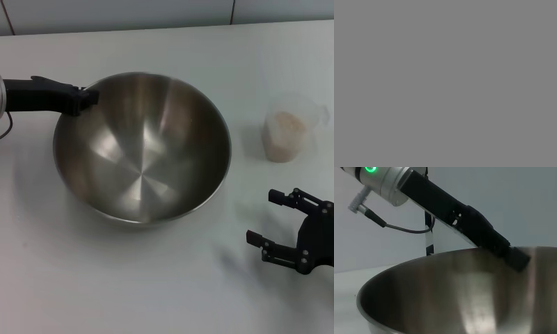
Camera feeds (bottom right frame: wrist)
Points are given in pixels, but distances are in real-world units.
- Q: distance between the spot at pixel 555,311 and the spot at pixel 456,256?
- 0.124 m.
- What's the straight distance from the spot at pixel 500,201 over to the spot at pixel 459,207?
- 0.396 m.
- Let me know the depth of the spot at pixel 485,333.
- 0.483 m.
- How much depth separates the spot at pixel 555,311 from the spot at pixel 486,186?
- 0.415 m.
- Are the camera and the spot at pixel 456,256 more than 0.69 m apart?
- No.
